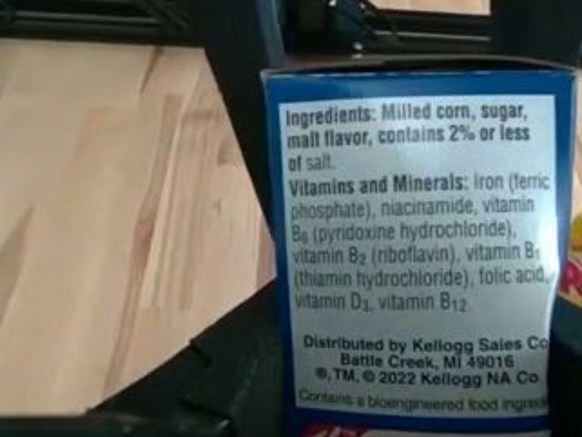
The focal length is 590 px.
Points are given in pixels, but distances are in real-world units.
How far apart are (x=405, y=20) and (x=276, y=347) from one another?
69.2 centimetres

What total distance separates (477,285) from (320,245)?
22 mm

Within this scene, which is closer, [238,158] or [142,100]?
[238,158]

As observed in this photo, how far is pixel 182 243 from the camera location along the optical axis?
501mm

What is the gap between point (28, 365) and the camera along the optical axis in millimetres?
432

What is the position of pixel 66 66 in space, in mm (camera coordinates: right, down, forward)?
(-240, -164, 648)

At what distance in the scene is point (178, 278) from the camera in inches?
18.90

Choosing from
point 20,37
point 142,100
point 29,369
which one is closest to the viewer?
point 29,369

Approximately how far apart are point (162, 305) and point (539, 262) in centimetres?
41.3

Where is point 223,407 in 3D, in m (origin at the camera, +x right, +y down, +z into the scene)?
(-0.007, 0.019, 0.062)

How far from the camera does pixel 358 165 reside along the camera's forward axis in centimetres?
7.9

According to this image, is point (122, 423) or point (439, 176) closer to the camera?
point (122, 423)

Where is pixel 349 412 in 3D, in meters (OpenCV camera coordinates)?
(0.008, 0.027, 0.083)

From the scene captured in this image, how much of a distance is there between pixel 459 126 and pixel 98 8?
701mm

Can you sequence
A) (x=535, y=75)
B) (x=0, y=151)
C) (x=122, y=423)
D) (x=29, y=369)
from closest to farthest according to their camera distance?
1. (x=122, y=423)
2. (x=535, y=75)
3. (x=29, y=369)
4. (x=0, y=151)

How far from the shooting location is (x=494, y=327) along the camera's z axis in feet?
0.255

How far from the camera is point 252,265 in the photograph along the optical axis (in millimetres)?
489

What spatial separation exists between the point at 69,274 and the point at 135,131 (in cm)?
16.8

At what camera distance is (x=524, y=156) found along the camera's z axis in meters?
0.076

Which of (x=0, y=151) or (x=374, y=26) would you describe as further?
(x=374, y=26)

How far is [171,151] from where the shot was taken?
1.873ft

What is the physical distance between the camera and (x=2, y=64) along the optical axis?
645 mm
